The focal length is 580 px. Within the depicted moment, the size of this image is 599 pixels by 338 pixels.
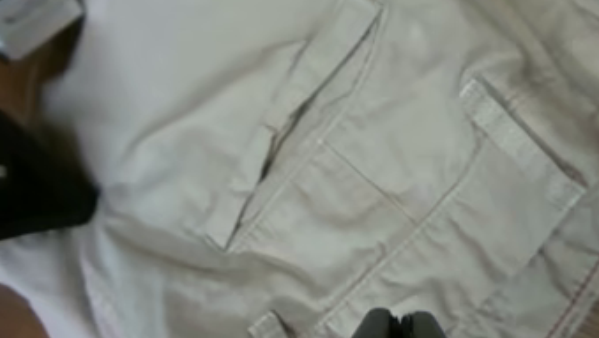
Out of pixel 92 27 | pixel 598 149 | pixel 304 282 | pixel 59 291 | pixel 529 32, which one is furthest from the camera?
pixel 59 291

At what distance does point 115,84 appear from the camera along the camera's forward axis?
0.958 feet

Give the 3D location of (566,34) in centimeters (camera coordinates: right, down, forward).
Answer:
(11.1, -5.6, 22.1)

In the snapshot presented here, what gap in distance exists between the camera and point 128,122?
0.29m

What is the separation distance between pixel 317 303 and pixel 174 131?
103mm

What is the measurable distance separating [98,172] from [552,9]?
0.23 m

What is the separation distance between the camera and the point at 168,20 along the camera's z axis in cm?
27.1

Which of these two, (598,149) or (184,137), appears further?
(184,137)

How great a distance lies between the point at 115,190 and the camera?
303 mm

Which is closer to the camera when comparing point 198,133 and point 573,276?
point 573,276

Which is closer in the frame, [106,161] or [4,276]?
[106,161]

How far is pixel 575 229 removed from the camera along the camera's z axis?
202 mm

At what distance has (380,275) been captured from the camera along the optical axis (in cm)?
24.4

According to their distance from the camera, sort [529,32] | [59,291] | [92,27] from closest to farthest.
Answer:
[529,32] < [92,27] < [59,291]

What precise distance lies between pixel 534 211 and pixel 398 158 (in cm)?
5.9

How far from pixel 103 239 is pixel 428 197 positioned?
0.553ft

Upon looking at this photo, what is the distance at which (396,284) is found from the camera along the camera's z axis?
240 mm

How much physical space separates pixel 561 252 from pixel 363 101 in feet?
0.32

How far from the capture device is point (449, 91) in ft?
0.72

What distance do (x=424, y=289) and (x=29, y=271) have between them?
0.714 ft

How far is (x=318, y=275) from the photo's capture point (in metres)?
0.26

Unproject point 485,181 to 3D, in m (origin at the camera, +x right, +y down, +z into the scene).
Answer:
(0.073, 0.005, 0.216)

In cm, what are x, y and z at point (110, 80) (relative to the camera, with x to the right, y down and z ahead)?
(-8.9, -4.3, 29.3)
